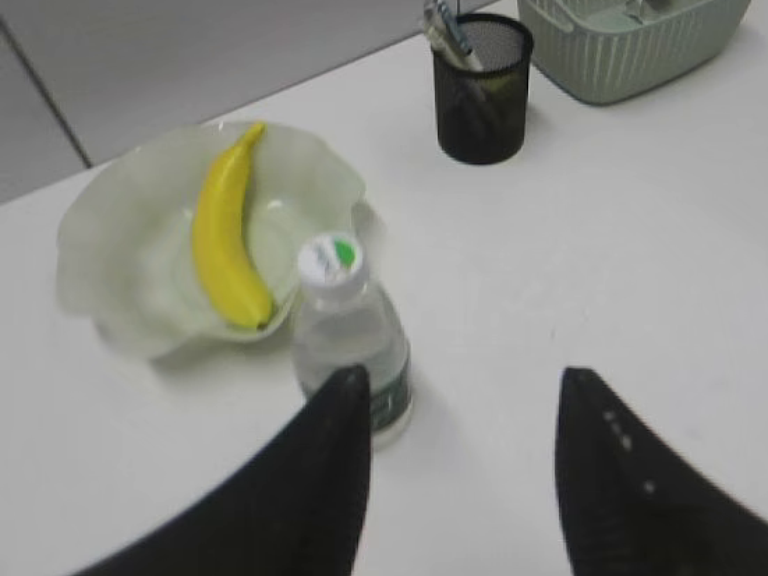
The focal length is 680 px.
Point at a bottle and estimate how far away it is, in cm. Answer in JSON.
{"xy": [349, 327], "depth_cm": 33.0}
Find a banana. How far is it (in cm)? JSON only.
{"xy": [240, 296], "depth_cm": 44.6}
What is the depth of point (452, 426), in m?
0.44
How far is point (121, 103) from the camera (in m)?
0.58
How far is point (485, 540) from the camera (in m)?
0.40
